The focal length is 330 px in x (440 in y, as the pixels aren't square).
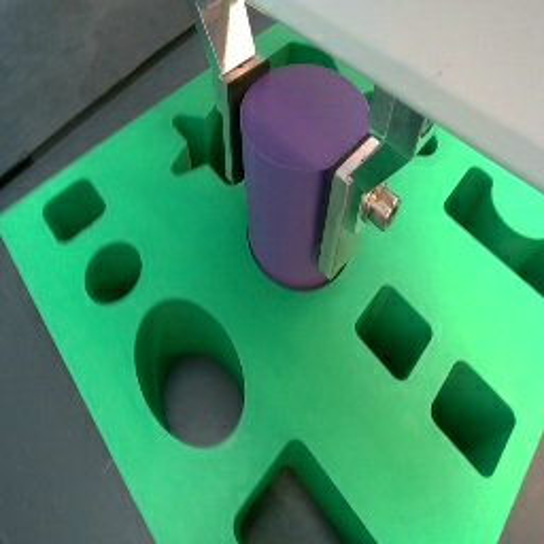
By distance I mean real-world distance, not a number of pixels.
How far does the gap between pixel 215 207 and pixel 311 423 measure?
0.307ft

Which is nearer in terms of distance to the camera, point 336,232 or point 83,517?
point 336,232

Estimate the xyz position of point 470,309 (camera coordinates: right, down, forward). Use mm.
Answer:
(96, 12, 155)

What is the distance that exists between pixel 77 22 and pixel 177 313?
22.7 centimetres

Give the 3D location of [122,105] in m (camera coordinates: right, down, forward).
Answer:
(-0.123, -0.109, 0.284)

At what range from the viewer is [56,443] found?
0.570 feet

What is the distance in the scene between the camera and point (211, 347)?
17.7 centimetres

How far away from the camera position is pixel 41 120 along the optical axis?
0.26 metres

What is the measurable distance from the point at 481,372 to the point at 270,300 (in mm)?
94

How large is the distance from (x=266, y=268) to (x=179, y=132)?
9.9cm

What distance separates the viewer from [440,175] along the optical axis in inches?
7.43

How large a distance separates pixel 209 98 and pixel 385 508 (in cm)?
19.0

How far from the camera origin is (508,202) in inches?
7.20

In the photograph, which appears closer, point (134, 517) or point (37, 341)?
point (134, 517)

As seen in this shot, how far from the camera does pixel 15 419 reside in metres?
0.18

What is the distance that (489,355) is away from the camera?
0.479 ft

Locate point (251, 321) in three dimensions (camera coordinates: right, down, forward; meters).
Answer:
(-0.006, 0.016, 0.149)

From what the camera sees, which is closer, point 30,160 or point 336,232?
point 336,232

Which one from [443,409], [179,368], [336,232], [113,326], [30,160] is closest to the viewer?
[336,232]

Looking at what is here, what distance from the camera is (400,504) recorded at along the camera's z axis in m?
0.12

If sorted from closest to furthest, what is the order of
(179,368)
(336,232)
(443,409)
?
(336,232), (443,409), (179,368)

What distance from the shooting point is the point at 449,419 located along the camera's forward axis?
16.8cm

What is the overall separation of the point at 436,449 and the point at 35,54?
324 millimetres
